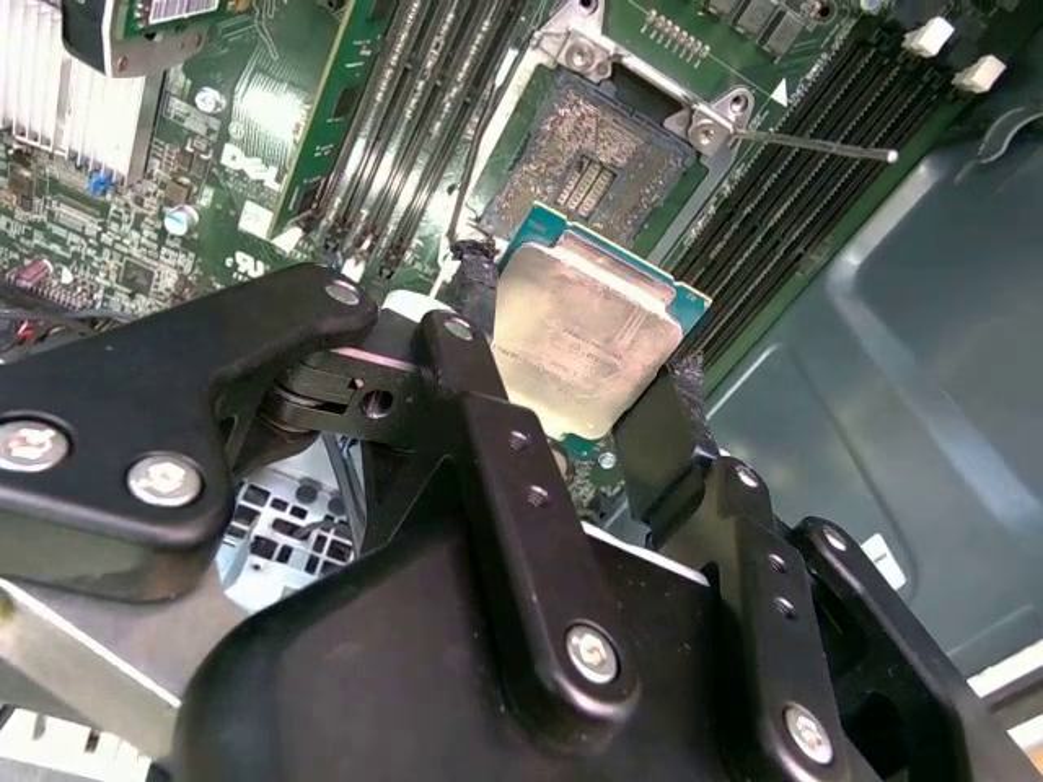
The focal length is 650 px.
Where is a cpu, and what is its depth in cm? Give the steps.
Position in the image: (587, 334)
Opposite edges: (496, 288), (650, 379)
Size in pixels = sqrt((650 - 496)^2 + (379 - 288)^2) = 179 px
Physical size: about 4.1 cm
Distance = focal length * physical size / size in pixels = 650 * 4.1 / 179 = 14.9 cm
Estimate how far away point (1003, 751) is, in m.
0.082
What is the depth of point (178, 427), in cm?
6.7
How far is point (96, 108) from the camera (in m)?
0.203
